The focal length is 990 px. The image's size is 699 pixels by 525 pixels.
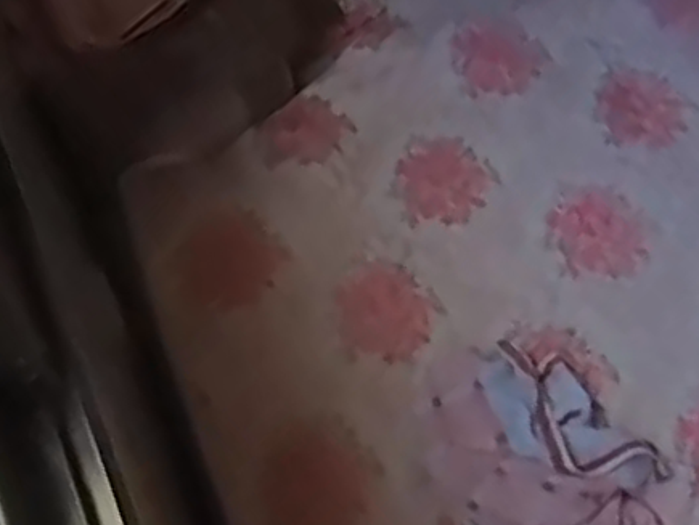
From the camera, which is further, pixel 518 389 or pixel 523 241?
pixel 523 241

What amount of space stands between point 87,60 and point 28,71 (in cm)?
7.3

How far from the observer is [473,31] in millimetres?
1340

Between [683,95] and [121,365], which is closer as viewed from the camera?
[121,365]

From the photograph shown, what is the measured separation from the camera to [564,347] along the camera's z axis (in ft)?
3.694

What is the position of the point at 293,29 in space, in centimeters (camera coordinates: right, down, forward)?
(-7.4, -30.7, 132.8)

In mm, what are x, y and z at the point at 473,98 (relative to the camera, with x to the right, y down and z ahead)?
(164, -216, 1317)

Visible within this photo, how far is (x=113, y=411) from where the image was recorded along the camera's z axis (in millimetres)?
1067

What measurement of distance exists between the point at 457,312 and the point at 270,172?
317mm

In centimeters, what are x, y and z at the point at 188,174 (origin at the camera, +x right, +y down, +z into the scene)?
(-20.9, -11.5, 131.0)

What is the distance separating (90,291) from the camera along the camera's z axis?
111.5 centimetres

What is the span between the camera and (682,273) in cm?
118.0

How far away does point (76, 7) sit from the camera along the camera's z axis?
1.246 metres

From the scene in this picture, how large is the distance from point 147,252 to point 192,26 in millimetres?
302

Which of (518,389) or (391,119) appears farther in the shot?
(391,119)

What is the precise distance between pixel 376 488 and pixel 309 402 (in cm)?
12.0

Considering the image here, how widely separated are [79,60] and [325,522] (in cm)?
64.7

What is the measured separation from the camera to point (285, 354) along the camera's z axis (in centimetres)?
111.8

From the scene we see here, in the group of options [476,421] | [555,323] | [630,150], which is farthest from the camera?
[630,150]

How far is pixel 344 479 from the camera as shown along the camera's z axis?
104.2 centimetres

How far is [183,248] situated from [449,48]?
43.5cm

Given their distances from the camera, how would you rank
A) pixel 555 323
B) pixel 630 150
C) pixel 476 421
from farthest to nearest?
1. pixel 630 150
2. pixel 555 323
3. pixel 476 421

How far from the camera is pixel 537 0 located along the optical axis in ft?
4.696
